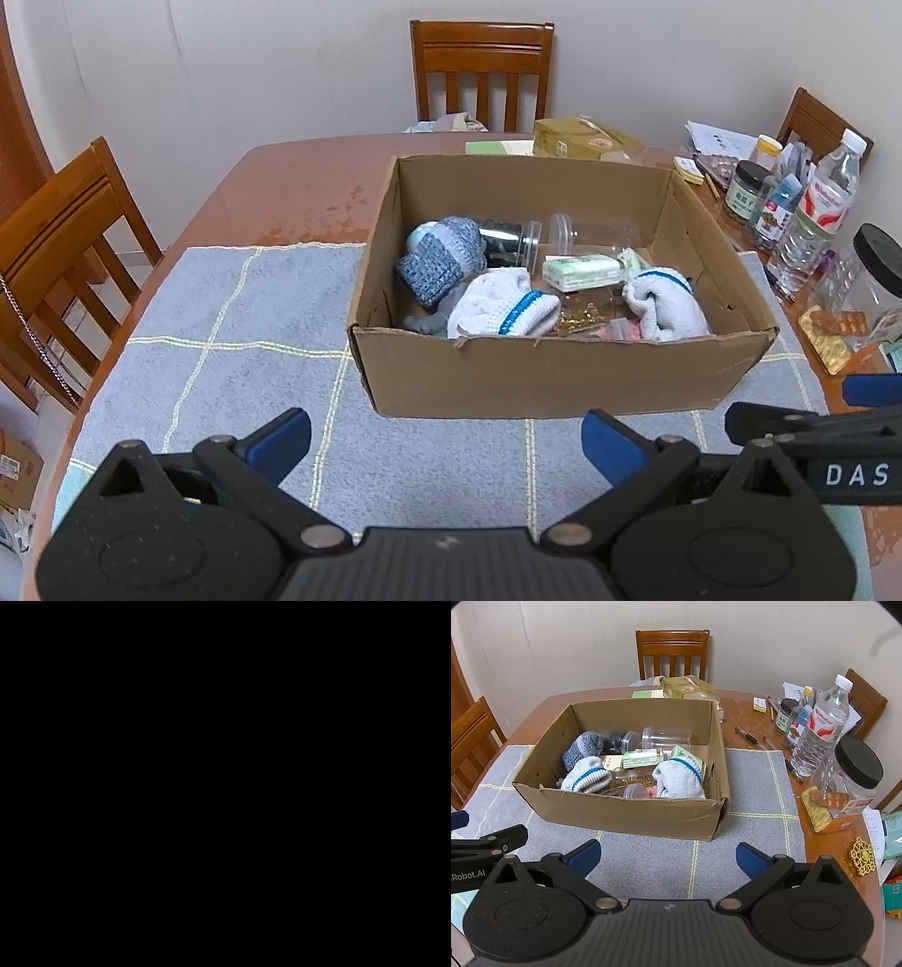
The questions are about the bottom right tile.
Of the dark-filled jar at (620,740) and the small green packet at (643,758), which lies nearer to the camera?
The small green packet is in front.

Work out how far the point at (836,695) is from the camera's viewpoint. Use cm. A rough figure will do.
Somewhere near 24 centimeters.

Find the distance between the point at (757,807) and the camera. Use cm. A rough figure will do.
About 33 centimeters.

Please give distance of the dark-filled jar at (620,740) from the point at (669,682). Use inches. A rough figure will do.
Somewhere around 8 inches.

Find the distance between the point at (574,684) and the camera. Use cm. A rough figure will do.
Its depth is about 115 centimeters.

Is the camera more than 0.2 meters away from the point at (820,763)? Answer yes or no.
yes

